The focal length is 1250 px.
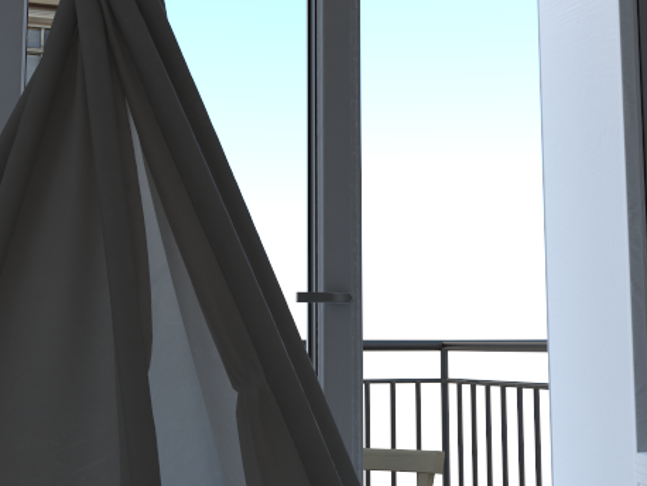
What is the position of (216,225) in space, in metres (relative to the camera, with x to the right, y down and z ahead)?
(-0.09, -0.02, 1.08)

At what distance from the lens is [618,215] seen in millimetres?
2472

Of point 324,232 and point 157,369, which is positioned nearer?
point 157,369

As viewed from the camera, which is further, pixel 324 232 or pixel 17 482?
pixel 324 232

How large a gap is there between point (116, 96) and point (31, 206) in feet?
0.41

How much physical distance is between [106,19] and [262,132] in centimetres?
94

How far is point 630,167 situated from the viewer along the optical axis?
2.29 metres

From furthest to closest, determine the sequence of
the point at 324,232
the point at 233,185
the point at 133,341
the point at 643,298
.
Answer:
the point at 643,298 → the point at 324,232 → the point at 233,185 → the point at 133,341

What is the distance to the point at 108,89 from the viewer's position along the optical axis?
1.09 m

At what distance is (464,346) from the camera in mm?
4330

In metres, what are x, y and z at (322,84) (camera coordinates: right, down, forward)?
(0.00, -0.27, 2.10)

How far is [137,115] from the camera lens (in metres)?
1.11

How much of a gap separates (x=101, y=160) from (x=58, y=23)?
0.56 ft

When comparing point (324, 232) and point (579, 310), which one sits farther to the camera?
point (579, 310)

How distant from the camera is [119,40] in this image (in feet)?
3.73

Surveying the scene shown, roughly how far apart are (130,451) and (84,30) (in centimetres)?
39

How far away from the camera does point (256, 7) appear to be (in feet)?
6.83

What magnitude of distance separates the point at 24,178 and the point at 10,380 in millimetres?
171

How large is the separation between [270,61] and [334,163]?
0.66ft

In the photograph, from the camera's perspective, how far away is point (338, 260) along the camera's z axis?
82.3 inches

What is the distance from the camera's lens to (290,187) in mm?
2081

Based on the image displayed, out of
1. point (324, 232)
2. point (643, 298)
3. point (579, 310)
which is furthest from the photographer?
point (579, 310)

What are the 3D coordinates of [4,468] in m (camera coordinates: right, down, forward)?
(-0.25, 0.18, 1.01)
